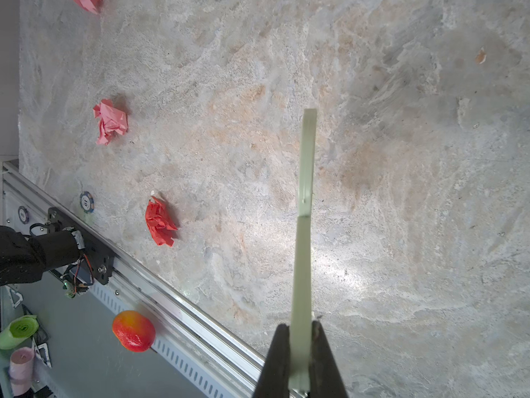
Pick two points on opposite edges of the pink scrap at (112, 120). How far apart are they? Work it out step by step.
Physical size ≈ 4.4 cm
Edges: (99, 122), (126, 120)
Size in pixels = √((126 - 99)² + (122 - 120)²) = 27 px
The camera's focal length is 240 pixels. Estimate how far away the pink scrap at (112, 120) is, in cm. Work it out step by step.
Depth = focal length × physical size / size in pixels = 240 × 4.4 / 27 = 39.1 cm
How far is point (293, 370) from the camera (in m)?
0.074
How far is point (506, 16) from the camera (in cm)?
19.9
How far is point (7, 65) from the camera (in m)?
0.502
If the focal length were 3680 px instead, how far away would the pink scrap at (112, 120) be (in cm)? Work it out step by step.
Depth = focal length × physical size / size in pixels = 3680 × 4.4 / 27 = 599.7 cm
